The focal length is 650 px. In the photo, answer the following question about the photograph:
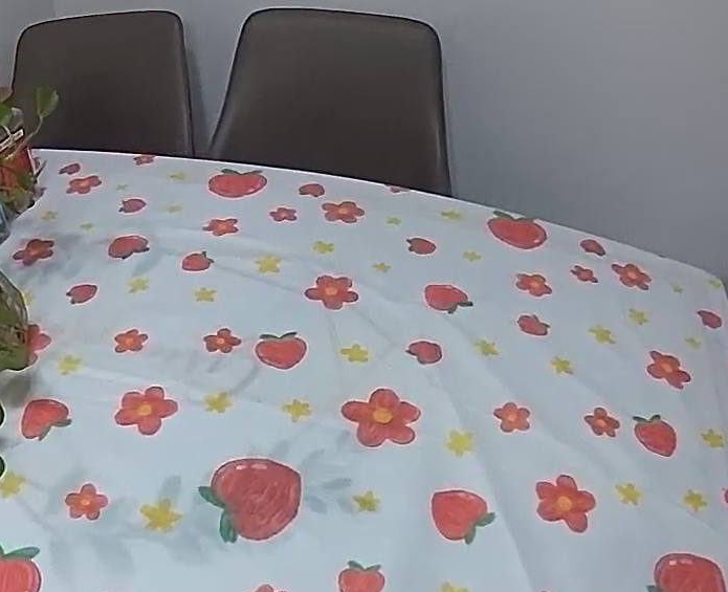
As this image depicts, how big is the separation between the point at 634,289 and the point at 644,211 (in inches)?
27.11

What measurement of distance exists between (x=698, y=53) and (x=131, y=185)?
3.546 feet

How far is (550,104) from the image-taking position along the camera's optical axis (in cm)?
127.5

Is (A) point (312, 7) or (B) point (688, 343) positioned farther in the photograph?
(A) point (312, 7)

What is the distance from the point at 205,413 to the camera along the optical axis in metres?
0.556

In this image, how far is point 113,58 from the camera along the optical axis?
1.227 metres

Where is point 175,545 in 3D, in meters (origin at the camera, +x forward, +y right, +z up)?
(0.450, -0.145, -0.188)

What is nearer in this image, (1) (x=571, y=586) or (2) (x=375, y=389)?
(1) (x=571, y=586)

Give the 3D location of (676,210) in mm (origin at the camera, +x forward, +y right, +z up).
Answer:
(1339, 704, 227)

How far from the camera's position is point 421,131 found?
4.147 ft

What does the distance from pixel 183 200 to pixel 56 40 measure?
71.2cm

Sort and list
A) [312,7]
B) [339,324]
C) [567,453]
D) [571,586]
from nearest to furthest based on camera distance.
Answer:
[571,586]
[567,453]
[339,324]
[312,7]

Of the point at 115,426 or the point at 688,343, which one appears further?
the point at 688,343

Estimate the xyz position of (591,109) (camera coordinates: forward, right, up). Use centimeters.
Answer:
(125.9, 47.2, 41.0)

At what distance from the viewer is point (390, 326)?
2.193 ft

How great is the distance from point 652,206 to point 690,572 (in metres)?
1.057

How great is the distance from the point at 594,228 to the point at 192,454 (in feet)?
3.838

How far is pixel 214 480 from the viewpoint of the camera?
50.2 cm

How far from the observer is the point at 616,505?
51.4cm

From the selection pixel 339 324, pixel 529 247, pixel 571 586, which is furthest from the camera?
pixel 529 247

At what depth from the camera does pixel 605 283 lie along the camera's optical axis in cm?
77.5

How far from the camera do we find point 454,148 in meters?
1.391

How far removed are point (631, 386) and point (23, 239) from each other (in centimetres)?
75.9
